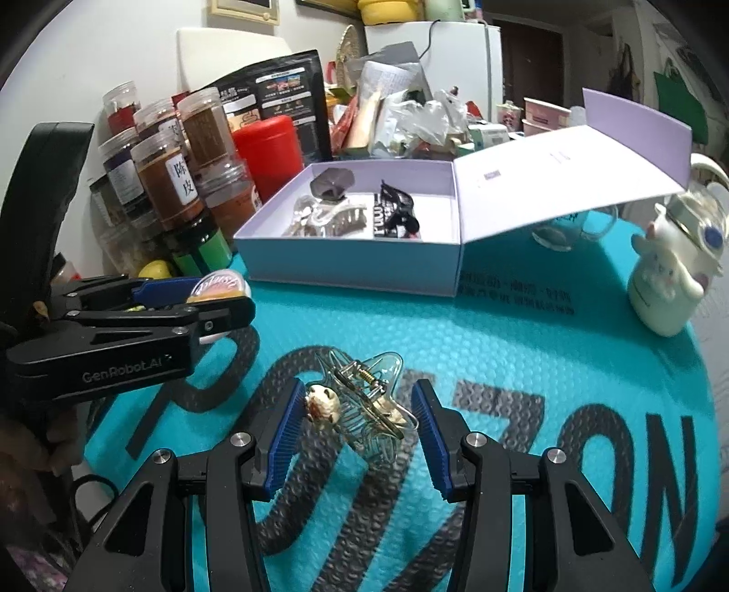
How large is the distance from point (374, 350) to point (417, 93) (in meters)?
0.645

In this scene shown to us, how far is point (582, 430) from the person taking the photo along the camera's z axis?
14.0cm

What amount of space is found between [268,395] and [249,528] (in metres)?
0.158

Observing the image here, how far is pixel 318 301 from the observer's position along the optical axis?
0.263 meters

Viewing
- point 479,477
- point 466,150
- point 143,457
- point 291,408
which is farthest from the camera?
point 466,150

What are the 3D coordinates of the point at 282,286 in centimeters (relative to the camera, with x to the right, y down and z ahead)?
(-8.0, -2.6, 28.7)

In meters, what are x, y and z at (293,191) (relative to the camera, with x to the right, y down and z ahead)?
(-0.092, -0.167, 0.363)

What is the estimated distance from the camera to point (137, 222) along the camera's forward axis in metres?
0.269

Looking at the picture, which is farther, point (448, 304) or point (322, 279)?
point (322, 279)

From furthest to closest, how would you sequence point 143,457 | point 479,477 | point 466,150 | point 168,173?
point 466,150 → point 168,173 → point 143,457 → point 479,477

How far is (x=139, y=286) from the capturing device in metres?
0.145

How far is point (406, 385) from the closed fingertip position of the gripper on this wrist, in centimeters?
7.3

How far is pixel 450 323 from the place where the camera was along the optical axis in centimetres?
22.6

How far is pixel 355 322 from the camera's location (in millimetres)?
240

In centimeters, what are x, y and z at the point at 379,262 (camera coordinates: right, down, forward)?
(1.8, -4.2, 23.9)

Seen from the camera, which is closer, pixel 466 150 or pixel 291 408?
pixel 291 408

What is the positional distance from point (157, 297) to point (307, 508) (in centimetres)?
16.7

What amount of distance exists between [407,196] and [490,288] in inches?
5.89

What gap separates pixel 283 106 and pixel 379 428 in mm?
501

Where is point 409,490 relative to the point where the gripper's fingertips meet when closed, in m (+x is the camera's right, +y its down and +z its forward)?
(0.029, 0.071, 0.012)

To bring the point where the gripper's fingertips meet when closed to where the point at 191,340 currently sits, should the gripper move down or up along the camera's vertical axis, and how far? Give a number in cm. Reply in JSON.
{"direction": "up", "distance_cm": 2.5}

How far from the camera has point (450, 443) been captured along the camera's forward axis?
0.075m

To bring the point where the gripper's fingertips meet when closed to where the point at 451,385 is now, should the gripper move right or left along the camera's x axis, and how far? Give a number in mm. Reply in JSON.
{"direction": "right", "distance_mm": 65}

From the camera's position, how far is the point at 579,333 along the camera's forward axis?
19.5 centimetres

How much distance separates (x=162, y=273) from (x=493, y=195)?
377 millimetres

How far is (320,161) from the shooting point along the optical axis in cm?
46.4
